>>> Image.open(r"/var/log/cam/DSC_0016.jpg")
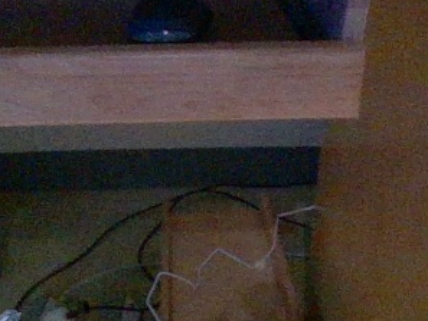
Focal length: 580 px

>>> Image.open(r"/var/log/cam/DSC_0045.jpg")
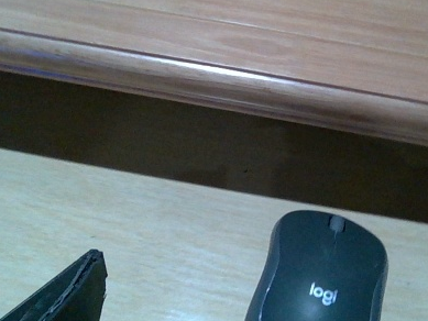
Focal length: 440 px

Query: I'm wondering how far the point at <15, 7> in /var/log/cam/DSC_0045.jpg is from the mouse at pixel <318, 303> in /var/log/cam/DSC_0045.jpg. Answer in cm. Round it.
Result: 22
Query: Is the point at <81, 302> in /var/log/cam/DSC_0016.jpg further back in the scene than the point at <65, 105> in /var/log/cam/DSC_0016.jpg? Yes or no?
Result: Yes.
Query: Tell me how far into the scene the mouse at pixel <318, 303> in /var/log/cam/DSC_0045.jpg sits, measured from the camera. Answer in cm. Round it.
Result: 17
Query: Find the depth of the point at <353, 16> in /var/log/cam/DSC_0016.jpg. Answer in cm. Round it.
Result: 38
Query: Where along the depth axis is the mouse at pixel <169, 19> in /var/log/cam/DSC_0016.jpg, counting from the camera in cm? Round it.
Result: 37
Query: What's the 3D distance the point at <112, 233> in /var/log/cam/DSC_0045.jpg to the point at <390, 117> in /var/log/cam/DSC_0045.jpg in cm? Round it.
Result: 15
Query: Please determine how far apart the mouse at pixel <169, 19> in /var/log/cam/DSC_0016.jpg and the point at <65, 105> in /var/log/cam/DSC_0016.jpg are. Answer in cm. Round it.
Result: 9
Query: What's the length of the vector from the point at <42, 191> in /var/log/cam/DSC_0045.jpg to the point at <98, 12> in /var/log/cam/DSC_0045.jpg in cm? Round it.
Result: 10
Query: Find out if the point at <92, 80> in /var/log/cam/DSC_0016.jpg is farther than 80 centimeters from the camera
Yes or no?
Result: No.
